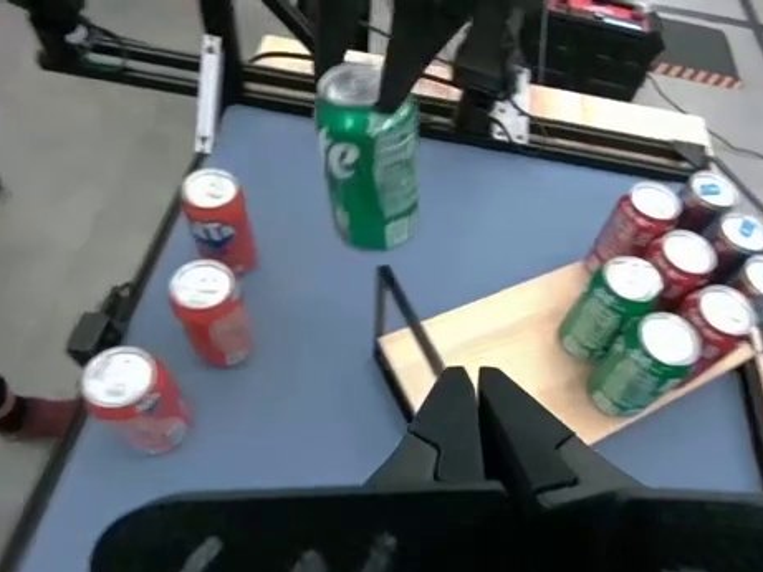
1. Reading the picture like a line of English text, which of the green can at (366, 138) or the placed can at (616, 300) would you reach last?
The placed can
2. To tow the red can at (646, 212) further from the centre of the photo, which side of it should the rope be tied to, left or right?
Right
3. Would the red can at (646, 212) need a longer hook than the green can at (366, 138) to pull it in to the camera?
Yes
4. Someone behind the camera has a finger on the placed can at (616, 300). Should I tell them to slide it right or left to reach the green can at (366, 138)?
Left
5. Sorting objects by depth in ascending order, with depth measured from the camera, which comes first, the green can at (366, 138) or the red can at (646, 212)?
The green can
